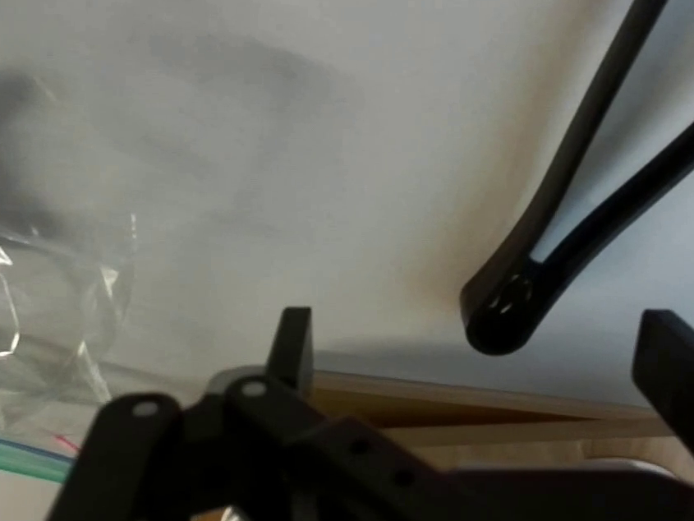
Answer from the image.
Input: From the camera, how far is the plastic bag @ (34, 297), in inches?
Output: Somewhere near 9.1 inches.
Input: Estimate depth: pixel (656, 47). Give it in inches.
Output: The camera is 7.4 inches from pixel (656, 47).
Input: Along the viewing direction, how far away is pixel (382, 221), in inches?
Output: It's roughly 8.7 inches from the lens.
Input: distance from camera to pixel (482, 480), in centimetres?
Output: Approximately 9.2 centimetres.
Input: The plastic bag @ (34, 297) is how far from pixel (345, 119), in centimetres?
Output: Straight line: 13.5 centimetres.
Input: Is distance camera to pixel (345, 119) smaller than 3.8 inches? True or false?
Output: false
